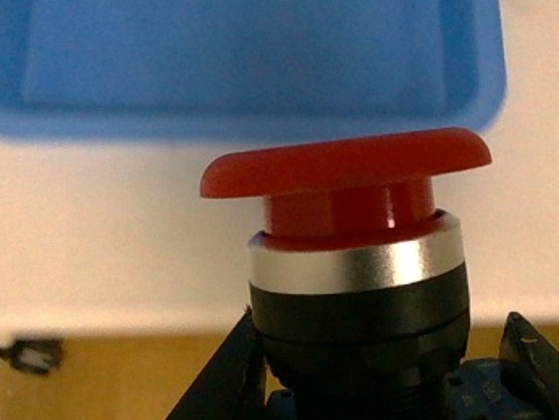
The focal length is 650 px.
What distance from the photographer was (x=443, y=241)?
0.079 m

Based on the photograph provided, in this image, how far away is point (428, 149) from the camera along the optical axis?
7.6 centimetres

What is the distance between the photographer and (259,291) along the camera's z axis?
84 mm

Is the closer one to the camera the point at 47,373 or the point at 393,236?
the point at 393,236

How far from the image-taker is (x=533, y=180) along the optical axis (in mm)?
326

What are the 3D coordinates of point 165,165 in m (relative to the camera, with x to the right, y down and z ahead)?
(-0.056, -0.022, 0.324)

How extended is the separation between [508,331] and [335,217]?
0.106ft

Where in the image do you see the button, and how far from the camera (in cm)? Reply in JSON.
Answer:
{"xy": [356, 265], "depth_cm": 7.5}

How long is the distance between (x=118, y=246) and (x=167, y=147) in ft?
0.177

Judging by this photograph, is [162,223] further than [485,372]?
Yes

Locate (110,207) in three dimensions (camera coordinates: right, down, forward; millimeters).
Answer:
(-82, -1, 319)

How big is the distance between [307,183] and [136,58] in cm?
28.1

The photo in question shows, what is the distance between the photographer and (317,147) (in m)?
0.078

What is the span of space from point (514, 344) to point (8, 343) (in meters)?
0.981

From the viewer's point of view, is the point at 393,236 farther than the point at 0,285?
No

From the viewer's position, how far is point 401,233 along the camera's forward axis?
0.078 m

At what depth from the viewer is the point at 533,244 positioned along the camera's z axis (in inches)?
12.57

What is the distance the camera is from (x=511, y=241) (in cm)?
31.9
